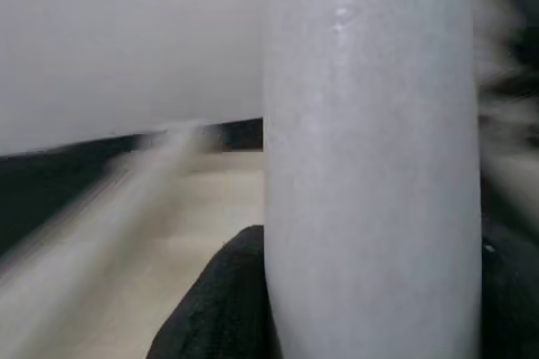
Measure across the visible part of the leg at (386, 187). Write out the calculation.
Actual span ≈ 3.2 cm
Edges: (266, 189), (479, 186)
Apparent span = √((479 − 266)² + (189 − 186)²) = 213 px
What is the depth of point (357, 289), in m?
0.060
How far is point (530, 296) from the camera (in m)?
0.060
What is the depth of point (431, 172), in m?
0.062
